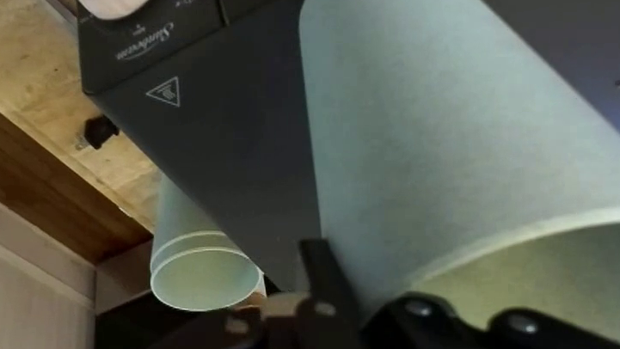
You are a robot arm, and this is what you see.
- the surface at [360, 131] camera depth: 16.4 cm
- which farther the surface at [285, 146] or the surface at [522, 196]: the surface at [285, 146]
- distance camera to the surface at [513, 202]: 12.9 cm
- straight-line distance the surface at [182, 286] to the surface at [537, 198]: 43.6 cm
- distance from camera to the surface at [592, 34]: 30.7 cm
- sensor-to-surface at [182, 286] distance: 52.7 cm
- the surface at [537, 198] camera depth: 12.9 cm
